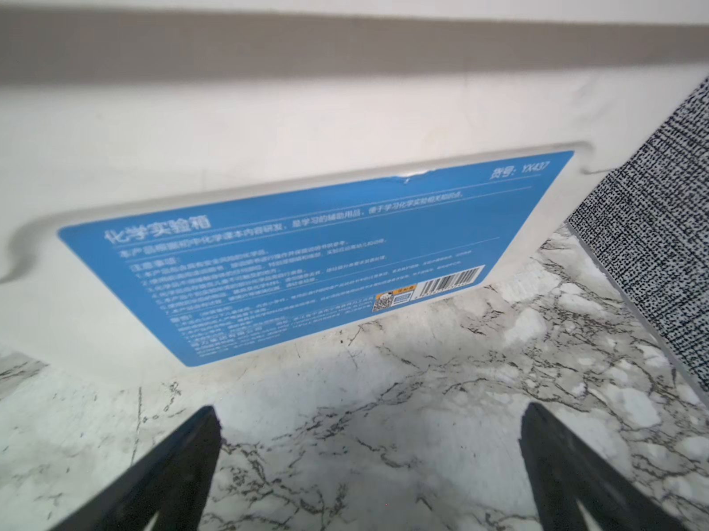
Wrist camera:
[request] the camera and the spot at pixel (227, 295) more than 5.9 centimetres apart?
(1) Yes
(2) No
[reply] 1
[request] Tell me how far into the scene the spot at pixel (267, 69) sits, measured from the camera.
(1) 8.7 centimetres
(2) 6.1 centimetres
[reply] 2
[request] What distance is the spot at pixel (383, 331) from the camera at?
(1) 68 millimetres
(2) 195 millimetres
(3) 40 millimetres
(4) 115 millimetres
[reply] 2
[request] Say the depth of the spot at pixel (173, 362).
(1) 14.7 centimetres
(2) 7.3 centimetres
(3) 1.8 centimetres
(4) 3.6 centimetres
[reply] 1
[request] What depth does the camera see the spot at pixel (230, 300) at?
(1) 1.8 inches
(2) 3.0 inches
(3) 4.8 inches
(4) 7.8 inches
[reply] 3
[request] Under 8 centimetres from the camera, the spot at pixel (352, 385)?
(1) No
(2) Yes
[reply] 1
